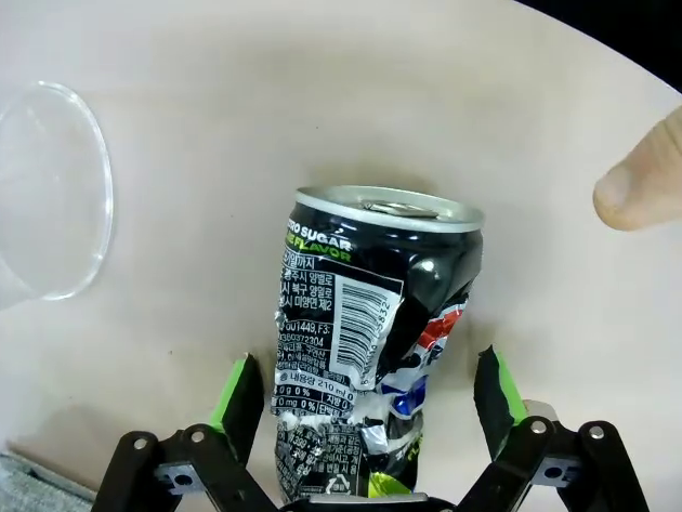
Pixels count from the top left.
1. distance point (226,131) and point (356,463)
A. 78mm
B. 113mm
B. 113mm
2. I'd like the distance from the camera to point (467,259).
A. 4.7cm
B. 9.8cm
B. 9.8cm
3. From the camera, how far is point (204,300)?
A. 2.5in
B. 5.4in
B. 5.4in
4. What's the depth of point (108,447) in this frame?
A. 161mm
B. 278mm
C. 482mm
A. 161mm
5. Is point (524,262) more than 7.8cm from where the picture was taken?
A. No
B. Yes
B. Yes
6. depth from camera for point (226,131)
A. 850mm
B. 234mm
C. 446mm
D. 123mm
D. 123mm
